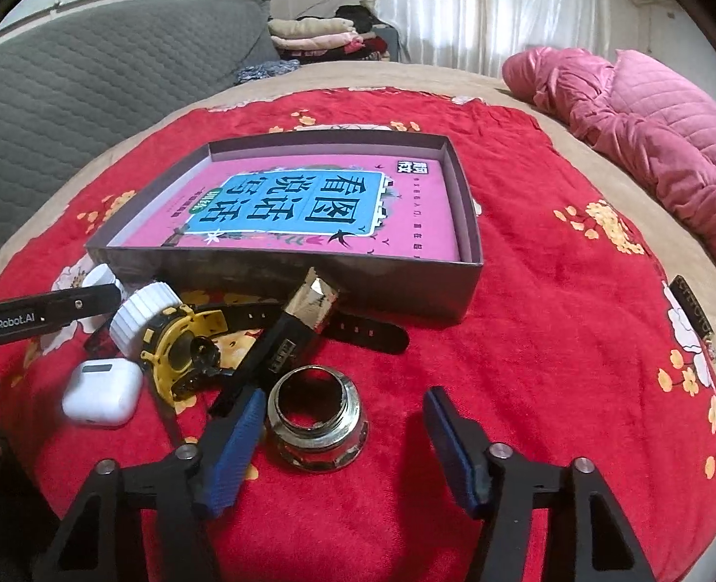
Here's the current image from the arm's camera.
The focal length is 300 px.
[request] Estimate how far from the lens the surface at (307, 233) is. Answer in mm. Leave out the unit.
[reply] 210
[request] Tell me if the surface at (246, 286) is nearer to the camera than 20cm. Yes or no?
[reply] Yes
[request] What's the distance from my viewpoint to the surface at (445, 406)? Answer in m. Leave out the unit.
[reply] 0.096
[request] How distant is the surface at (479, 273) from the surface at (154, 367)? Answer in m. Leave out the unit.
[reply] 0.167
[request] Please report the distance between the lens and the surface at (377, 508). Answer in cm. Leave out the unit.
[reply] 9.7
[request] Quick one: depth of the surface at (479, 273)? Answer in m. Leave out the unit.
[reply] 0.138
